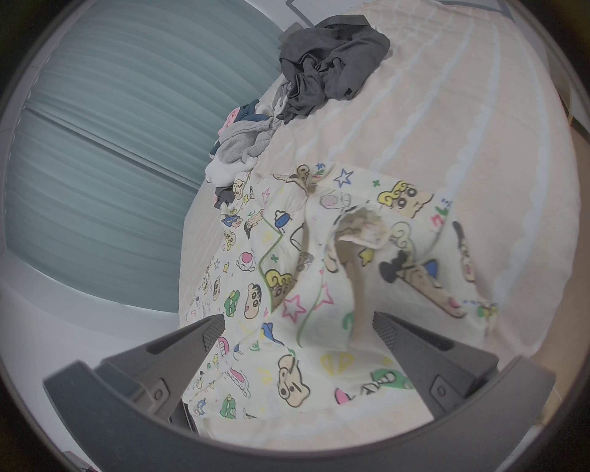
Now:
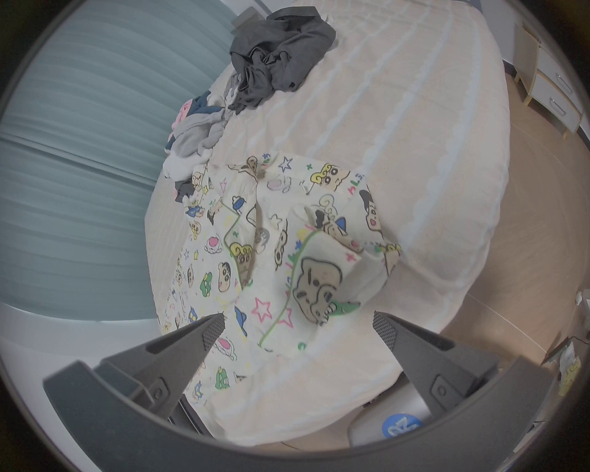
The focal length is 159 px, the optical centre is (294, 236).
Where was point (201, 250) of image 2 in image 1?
[232, 264]
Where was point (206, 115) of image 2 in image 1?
[253, 123]
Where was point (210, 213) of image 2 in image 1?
[247, 225]
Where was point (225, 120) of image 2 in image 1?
[272, 129]
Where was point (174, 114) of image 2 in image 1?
[222, 122]
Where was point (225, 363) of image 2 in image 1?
[236, 394]
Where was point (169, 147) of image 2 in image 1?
[213, 153]
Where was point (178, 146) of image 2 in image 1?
[223, 152]
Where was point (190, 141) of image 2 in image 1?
[235, 148]
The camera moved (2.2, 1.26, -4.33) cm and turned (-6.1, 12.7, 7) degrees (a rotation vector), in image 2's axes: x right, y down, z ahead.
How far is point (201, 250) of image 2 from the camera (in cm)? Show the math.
Match in image 1: (232, 264)
Lens distortion: too large to triangulate
Depth ≈ 30.7 cm
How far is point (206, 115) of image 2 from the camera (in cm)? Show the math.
Match in image 1: (253, 123)
Lens distortion: too large to triangulate
Depth ≈ 35.7 cm
